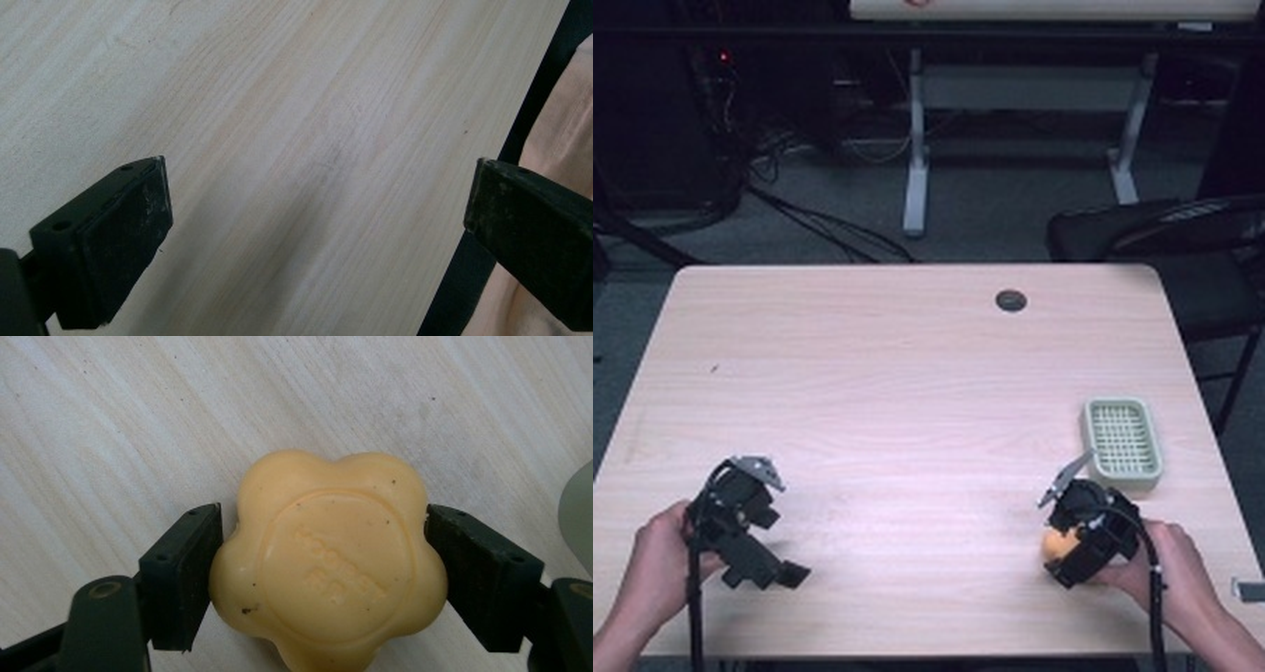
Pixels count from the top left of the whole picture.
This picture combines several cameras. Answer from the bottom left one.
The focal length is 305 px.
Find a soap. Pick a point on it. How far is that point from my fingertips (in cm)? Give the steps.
Where the fingertips would meet: pixel (319, 521), depth: about 11.2 cm
Soap: pixel (329, 563), depth: about 6.7 cm
Forward = object depth - fingertip depth = 6.7 - 11.2 = -4.5 cm
Right of the fingertips: about -0.1 cm
Down from the fingertips: about 0.7 cm
Straight-line distance = sqrt(forward^2 + right^2 + down^2) = sqrt((-4.5)^2 + (-0.1)^2 + 0.7^2) = 4.6 cm
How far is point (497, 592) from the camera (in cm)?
6.4
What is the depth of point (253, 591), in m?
0.067
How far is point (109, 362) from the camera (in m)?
0.104
